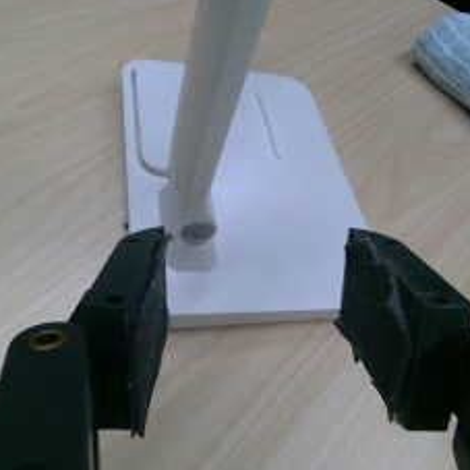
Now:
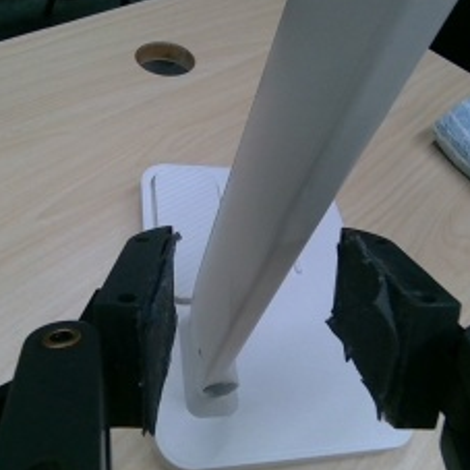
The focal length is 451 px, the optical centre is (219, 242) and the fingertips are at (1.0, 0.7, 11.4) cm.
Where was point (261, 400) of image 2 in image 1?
[241, 256]
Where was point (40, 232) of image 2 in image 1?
[20, 119]
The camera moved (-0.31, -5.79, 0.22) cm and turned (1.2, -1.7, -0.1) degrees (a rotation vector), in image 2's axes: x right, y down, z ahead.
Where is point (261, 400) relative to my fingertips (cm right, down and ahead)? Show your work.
Match in image 1: (241, 256)
Lens distortion: small
With the camera's turn undone = (241, 256) rotated by (-1.2, 1.7, 0.1) degrees = (254, 266)
Shift in y = 266 - 400 = -134 px
Pixels from centre = 266 - 242 = 24 px
Depth = (focal length * move down - pixels from centre * move ahead) / shift = (451 * (-5.79) - 24 * 0.22) / (-134) = (-2611.29 - 5.28) / (-134) = -2616.57 / (-134) = 19.5 cm
Right of the camera = (x - centre x) * depth / focal length = (261 - 219) * 19.5 / 451 = 1.8 cm
Down from the camera = (y - centre y) * depth / focal length = (400 - 242) * 19.5 / 451 = 6.8 cm
From the fingertips = (right, down, depth) - fingertips = (1.8, 6.8, 19.5) - (1.0, 0.7, 11.4) = (0.8, 6.1, 8.1) cm
Between the fingers? no
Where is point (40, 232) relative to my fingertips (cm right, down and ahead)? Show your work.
Match in image 1: (20, 119)
Lens distortion: small
With the camera's turn undone = (20, 119) rotated by (-1.2, 1.7, 0.1) degrees = (37, 130)
Shift in y = 130 - 232 = -102 px
Pixels from centre = 130 - 242 = -112 px
Depth = (focal length * move down - pixels from centre * move ahead) / shift = (451 * (-5.79) - (-112) * 0.22) / (-102) = (-2611.29 - (-24.64)) / (-102) = -2586.65 / (-102) = 25.4 cm
Right of the camera = (x - centre x) * depth / focal length = (40 - 219) * 25.4 / 451 = -10.1 cm
Down from the camera = (y - centre y) * depth / focal length = (232 - 242) * 25.4 / 451 = -0.6 cm
From the fingertips = (right, down, depth) - fingertips = (-10.1, -0.6, 25.4) - (1.0, 0.7, 11.4) = (-11.1, -1.3, 14.0) cm
Between the fingers? no
